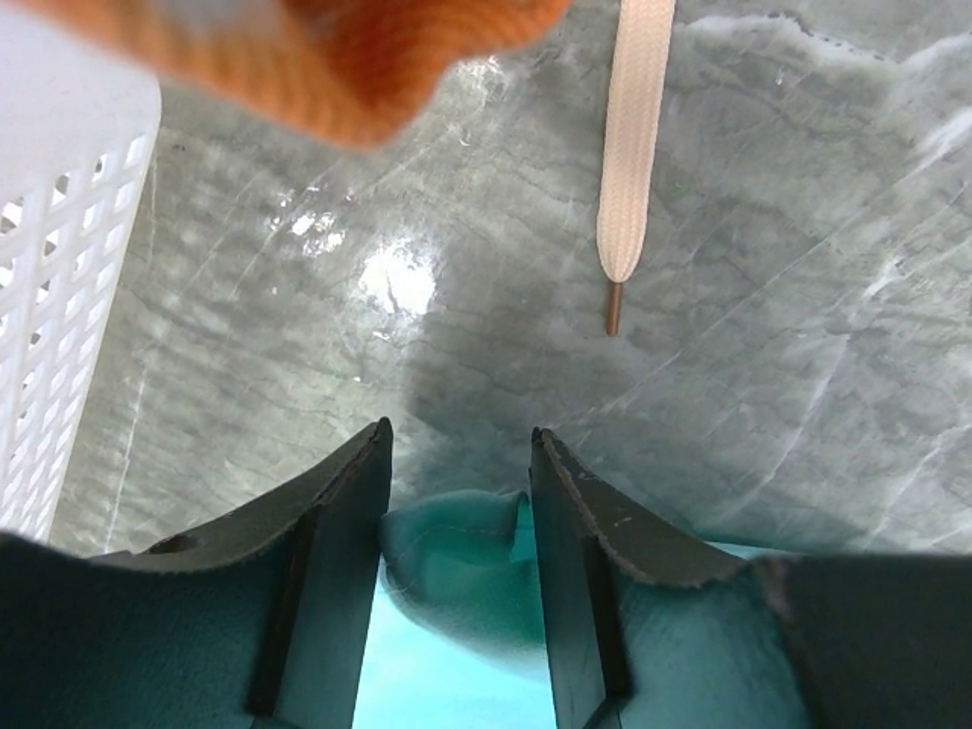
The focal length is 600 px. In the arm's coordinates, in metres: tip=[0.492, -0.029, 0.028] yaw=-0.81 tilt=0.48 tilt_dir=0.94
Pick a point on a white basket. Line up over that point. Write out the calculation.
White basket: pixel (79, 113)
Where the gripper would land: (467, 413)
Gap right in the image ≈ -0.059 m
Gap up in the image ≈ 0.076 m
Image right, in the arm's axes = (cos(yaw), sin(yaw)) = (cos(-0.81), sin(-0.81)) = (0.689, -0.724)
Image up, in the arm's axes = (-sin(yaw), cos(yaw)) = (0.724, 0.689)
Move = gap right × image right + gap up × image up = -0.059 × (0.689, -0.724) + 0.076 × (0.724, 0.689) = (0.014, 0.095) m
New position = tip + move = (0.492, -0.029) + (0.014, 0.095) = (0.506, 0.066) m
Distance to move = √(0.014² + 0.095²) = 0.096 m
Lined up to begin with (within 0.02 m)? 0.096 ≥ 0.02, so no
